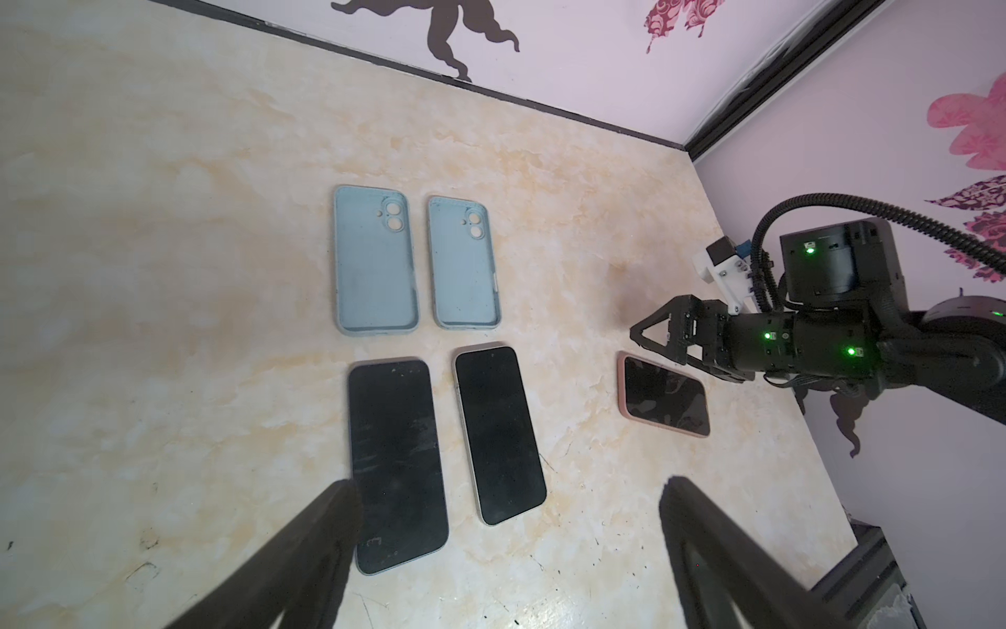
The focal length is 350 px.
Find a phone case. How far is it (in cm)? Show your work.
Pixel: (375, 271)
Edge pixels: (373, 188), (378, 334)
Apparent size = sqrt((378 - 373)**2 + (334 - 188)**2) = 146 px
Actual size ~ 15.2 cm
Distance = focal length * actual size / apparent size = 350 * 15.2 / 146 = 36.4 cm
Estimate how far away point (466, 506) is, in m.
0.310
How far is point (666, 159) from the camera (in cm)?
70.7
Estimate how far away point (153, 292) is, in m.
0.268
